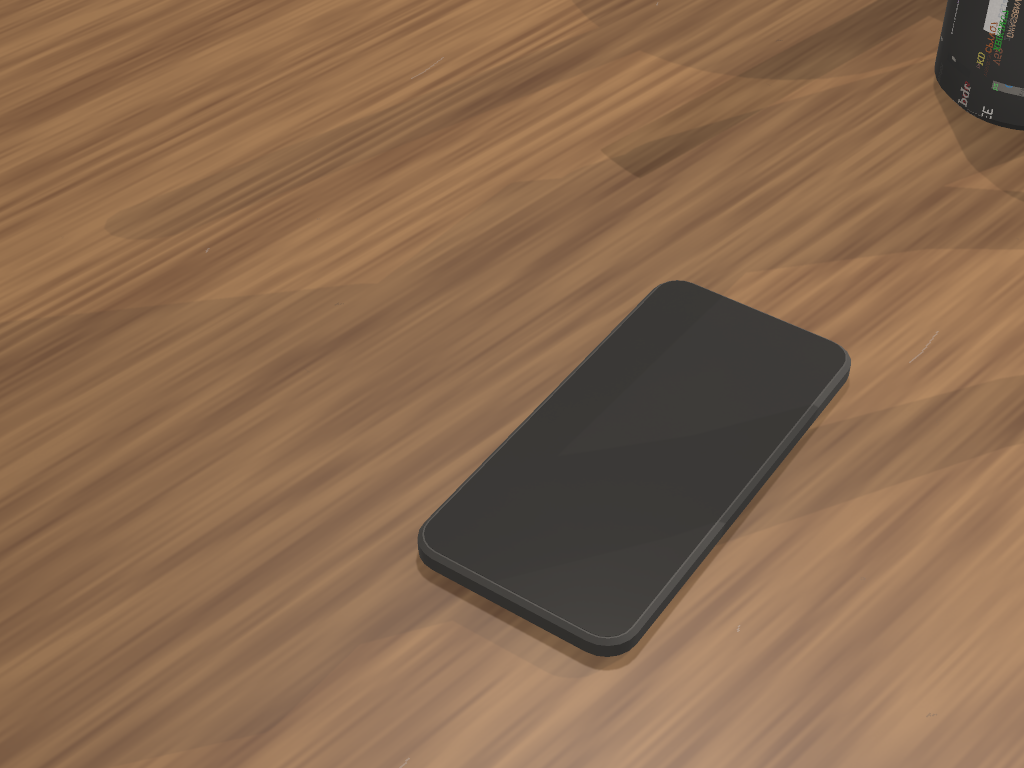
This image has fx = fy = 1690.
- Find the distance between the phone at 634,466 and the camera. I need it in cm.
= 53.1
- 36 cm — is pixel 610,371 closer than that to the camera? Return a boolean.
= false
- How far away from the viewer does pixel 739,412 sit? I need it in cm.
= 54.9
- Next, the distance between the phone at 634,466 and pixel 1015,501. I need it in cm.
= 12.0
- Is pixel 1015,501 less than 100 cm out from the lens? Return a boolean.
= true
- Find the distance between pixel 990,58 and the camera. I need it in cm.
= 66.3
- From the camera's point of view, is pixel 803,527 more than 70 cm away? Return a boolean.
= false
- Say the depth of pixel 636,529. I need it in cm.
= 51.1
